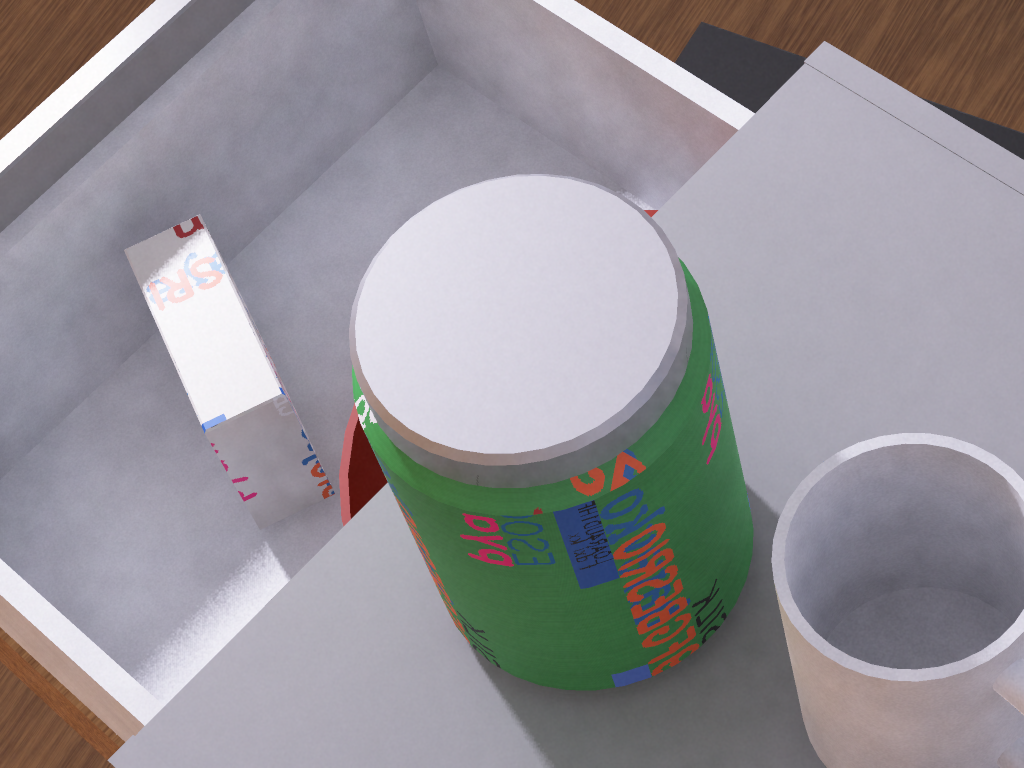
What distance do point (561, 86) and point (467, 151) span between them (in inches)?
2.46

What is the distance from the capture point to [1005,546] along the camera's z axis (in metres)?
0.637

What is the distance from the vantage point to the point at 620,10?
7.779 ft

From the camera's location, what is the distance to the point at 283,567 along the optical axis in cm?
86.8

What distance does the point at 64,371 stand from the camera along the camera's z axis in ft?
2.955

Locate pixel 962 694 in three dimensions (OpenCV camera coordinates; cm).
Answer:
(10.5, 7.2, 59.2)

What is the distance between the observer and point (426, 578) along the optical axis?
71.4cm

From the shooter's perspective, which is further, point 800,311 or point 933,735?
point 800,311

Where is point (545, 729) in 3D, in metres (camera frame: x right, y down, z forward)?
(0.009, 0.093, 0.684)

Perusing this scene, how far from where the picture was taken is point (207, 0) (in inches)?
33.93

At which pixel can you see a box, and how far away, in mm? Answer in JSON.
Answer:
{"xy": [228, 372], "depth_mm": 829}

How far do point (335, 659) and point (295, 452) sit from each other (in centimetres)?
15.4

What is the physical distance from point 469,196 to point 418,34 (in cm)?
33.8

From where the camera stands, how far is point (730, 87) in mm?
1271

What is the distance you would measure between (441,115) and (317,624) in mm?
296

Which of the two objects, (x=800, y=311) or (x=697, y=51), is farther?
(x=697, y=51)

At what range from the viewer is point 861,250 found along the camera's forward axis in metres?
0.744

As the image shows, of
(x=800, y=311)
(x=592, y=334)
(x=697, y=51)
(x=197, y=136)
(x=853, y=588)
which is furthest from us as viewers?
(x=697, y=51)
